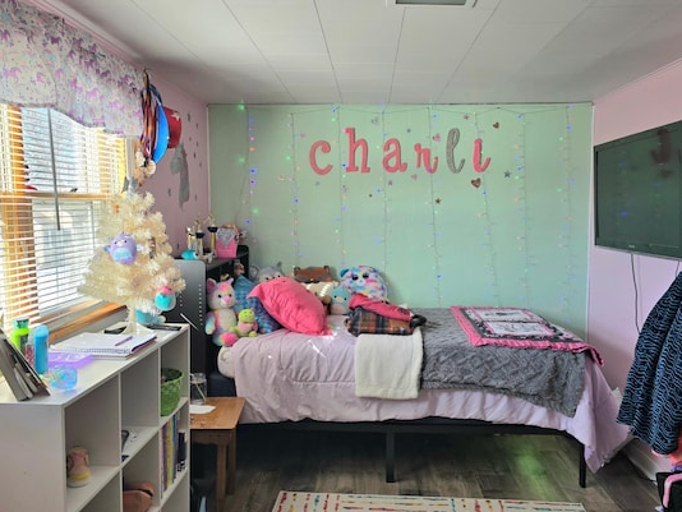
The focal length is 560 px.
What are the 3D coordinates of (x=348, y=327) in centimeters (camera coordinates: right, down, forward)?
(4, 42, 330)

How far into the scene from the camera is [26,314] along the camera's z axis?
217 centimetres

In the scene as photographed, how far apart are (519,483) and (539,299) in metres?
1.66

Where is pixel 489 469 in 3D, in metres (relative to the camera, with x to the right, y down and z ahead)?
(0.85, 1.21, 3.15)

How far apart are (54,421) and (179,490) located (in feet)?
3.60

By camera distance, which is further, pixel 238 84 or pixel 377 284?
pixel 377 284

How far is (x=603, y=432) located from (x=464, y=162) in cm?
214

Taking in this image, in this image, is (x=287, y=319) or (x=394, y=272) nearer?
(x=287, y=319)

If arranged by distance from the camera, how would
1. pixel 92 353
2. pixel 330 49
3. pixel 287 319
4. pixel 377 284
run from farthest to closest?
pixel 377 284 → pixel 287 319 → pixel 330 49 → pixel 92 353

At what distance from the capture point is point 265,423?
10.0 feet

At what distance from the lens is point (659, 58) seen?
2.85 meters

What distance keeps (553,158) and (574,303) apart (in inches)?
44.0

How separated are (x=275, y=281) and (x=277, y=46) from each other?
4.58ft

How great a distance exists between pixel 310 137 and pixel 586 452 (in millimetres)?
2830

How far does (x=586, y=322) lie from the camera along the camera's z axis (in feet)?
13.9

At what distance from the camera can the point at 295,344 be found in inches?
122

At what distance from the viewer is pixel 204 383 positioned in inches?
123

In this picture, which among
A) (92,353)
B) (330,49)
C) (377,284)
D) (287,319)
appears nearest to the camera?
(92,353)

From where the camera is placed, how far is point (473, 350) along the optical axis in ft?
9.83

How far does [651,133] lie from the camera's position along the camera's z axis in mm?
2820

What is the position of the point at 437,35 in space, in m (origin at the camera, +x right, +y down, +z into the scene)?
(0.44, -1.00, 2.50)

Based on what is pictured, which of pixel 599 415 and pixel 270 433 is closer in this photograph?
pixel 599 415

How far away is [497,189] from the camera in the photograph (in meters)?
4.22
